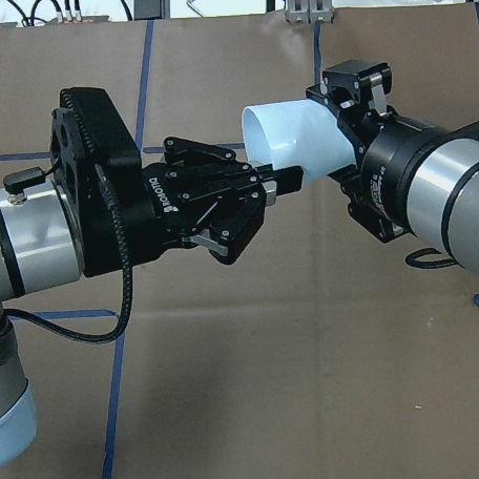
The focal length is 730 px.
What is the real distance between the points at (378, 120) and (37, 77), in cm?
72.1
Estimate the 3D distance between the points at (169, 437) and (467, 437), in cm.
33.3
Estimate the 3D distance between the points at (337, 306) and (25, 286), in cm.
44.5
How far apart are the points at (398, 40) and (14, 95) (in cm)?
55.4
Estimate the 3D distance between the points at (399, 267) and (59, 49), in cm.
61.3
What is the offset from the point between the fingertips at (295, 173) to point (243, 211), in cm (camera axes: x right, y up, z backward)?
-3.8, -3.8, 5.4
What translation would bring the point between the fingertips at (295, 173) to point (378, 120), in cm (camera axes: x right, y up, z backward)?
6.1, 2.6, 6.6
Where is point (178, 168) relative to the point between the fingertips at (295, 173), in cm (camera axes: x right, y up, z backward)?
-8.8, -0.4, 4.0
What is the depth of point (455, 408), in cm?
82.6
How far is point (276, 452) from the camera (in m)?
0.81
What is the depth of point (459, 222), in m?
0.44
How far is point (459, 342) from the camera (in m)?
0.86
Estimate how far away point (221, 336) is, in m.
0.87
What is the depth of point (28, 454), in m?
0.83
